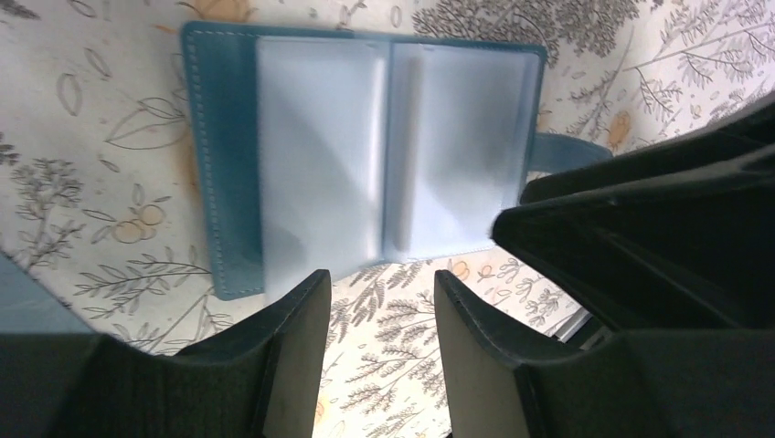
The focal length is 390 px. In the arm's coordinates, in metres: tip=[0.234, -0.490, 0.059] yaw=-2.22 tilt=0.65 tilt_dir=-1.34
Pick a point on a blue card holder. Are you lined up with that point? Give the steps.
Blue card holder: at (369, 143)
Where the gripper would land if lowered straight down: (352, 240)
Offset right in the picture ~ 0.008 m
Offset up in the picture ~ 0.042 m
Picture right, in the arm's axes = (cos(yaw), sin(yaw)) = (cos(-2.22), sin(-2.22)) = (-0.605, -0.797)
Picture up, in the arm's axes = (-sin(yaw), cos(yaw)) = (0.797, -0.605)
Move = offset right * picture right + offset up * picture up = 0.008 * (-0.605, -0.797) + 0.042 * (0.797, -0.605) = (0.029, -0.032) m
Target = tip + move = (0.234, -0.490) + (0.029, -0.032) = (0.263, -0.522) m
Distance to move = sqrt(0.029**2 + (-0.032)**2) = 0.043 m
Lined up (within 0.02 m)? 0.043 >= 0.02, so no
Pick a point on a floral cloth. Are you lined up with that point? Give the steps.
Floral cloth: at (660, 64)
Where the gripper would land if lowered straight down: (352, 240)
Offset right in the picture ~ 0.196 m
Offset up in the picture ~ 0.075 m
Picture right, in the arm's axes = (cos(yaw), sin(yaw)) = (cos(-2.22), sin(-2.22)) = (-0.605, -0.797)
Picture up, in the arm's axes = (-sin(yaw), cos(yaw)) = (0.797, -0.605)
Move = offset right * picture right + offset up * picture up = 0.196 * (-0.605, -0.797) + 0.075 * (0.797, -0.605) = (-0.059, -0.202) m
Target = tip + move = (0.234, -0.490) + (-0.059, -0.202) = (0.175, -0.692) m
Distance to move = sqrt((-0.059)**2 + (-0.202)**2) = 0.210 m
Lined up (within 0.02 m)? 0.210 >= 0.02, so no
